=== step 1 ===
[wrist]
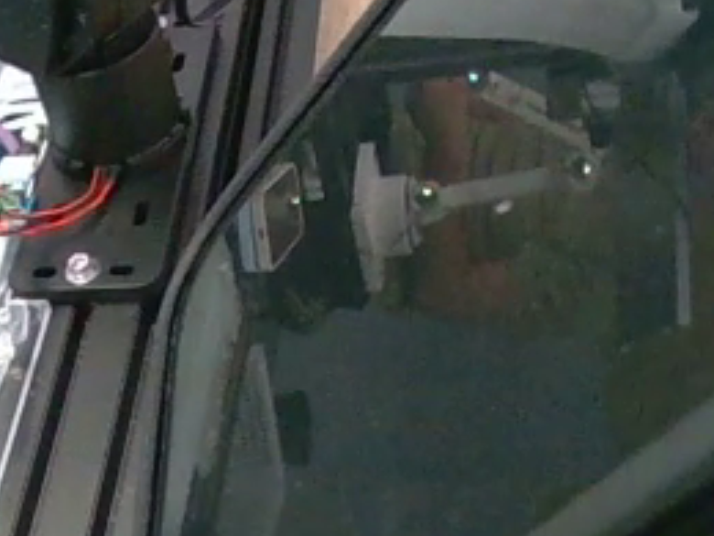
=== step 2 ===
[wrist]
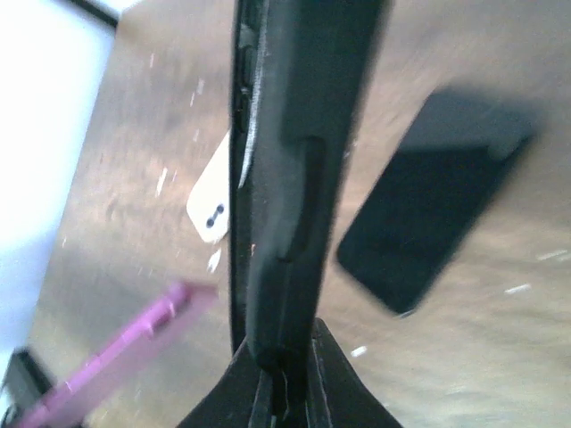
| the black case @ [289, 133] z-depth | 4.2 cm |
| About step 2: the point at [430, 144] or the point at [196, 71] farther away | the point at [196, 71] |
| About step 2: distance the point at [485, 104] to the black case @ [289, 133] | 21.8 cm |
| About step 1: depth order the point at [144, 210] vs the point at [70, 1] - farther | the point at [144, 210] |
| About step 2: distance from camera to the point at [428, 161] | 22.9 cm |
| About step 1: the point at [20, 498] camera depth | 38.5 cm |
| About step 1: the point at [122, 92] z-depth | 46.7 cm |
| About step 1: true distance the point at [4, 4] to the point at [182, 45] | 14.8 cm |
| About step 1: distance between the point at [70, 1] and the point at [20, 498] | 19.2 cm |
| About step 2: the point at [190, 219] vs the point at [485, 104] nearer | the point at [485, 104] |
